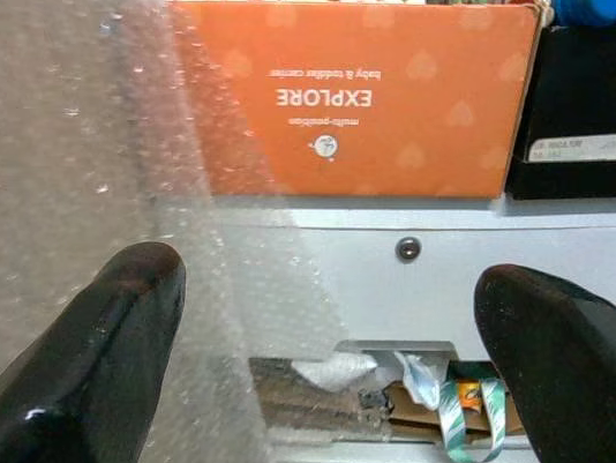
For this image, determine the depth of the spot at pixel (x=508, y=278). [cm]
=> Close to 9.3 centimetres.
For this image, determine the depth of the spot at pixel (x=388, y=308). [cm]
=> Close to 44.6 centimetres.
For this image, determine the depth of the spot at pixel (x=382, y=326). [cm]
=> Close to 45.7 centimetres.
